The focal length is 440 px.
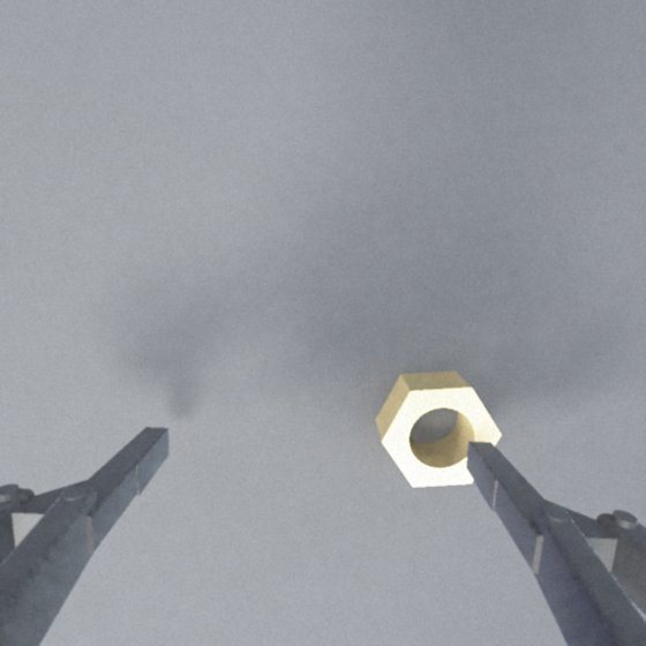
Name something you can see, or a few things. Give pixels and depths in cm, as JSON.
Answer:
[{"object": "nut", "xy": [444, 451], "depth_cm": 14.7}]

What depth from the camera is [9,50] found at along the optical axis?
12.9 centimetres

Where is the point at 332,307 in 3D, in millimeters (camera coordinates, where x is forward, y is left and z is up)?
(145, -3, 5)

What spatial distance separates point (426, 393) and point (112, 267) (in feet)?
0.35

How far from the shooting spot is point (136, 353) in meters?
0.15

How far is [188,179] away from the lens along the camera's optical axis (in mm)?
136

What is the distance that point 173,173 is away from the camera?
136 millimetres

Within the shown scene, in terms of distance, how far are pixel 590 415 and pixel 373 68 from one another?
13.5 cm

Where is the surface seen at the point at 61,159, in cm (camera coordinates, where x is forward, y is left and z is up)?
(13.5, 8.1, 5.1)

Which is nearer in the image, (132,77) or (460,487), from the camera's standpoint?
(132,77)

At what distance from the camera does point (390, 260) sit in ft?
0.46

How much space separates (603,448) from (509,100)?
122mm

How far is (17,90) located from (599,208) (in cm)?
18.3

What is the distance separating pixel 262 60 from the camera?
0.13 metres

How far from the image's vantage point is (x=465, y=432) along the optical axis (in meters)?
0.14

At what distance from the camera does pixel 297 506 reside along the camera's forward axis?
6.28 inches
